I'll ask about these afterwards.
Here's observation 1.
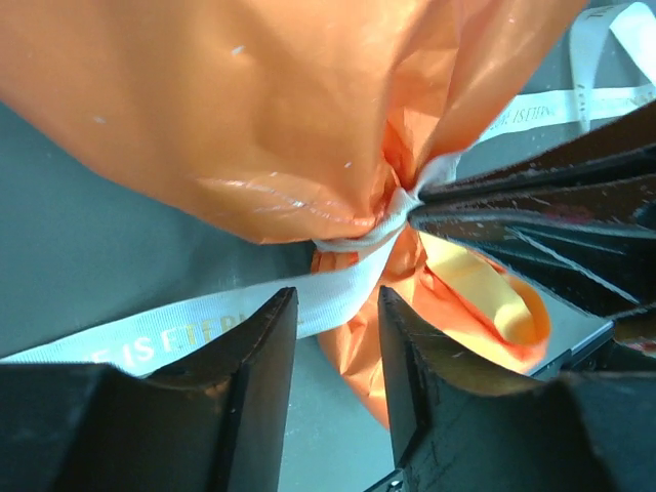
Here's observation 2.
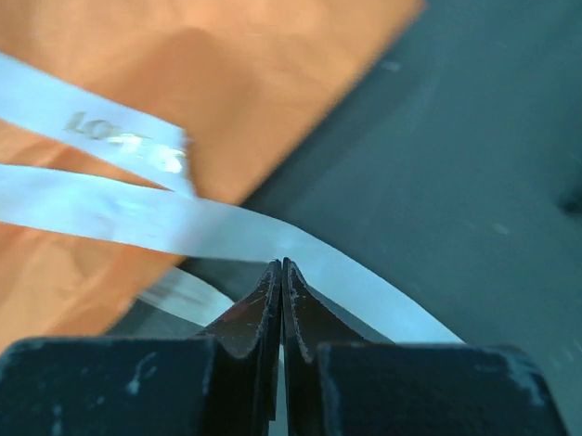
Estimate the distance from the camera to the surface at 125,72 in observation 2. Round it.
approx. 16 centimeters
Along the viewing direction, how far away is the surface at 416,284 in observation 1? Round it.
approx. 18 centimeters
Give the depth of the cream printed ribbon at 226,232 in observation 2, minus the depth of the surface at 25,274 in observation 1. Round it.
4 centimeters
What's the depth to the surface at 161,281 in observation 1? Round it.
approx. 17 centimeters
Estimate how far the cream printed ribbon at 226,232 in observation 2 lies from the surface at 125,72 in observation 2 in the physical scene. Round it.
approx. 8 centimeters
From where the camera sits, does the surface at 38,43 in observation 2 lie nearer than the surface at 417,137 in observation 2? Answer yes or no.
yes
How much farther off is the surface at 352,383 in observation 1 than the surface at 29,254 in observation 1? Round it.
approx. 5 centimeters
